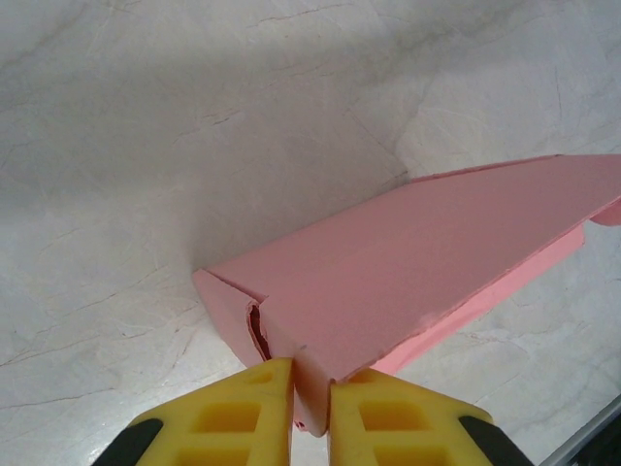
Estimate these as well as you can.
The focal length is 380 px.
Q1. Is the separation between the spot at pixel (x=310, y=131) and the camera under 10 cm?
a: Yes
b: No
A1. b

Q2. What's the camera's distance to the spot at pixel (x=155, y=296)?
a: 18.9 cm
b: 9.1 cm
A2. a

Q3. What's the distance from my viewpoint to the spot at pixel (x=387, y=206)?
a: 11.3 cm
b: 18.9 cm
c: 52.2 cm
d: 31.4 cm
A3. b

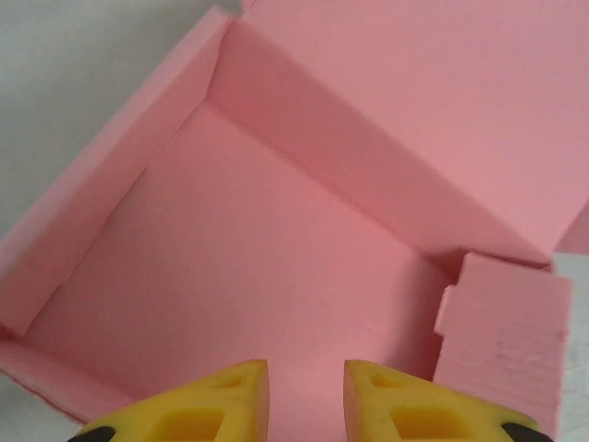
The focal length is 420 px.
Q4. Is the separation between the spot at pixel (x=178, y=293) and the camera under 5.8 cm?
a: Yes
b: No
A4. b

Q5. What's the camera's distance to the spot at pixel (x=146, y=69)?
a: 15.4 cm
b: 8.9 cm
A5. a

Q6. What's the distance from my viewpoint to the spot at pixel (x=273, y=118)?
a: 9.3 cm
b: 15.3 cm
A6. b

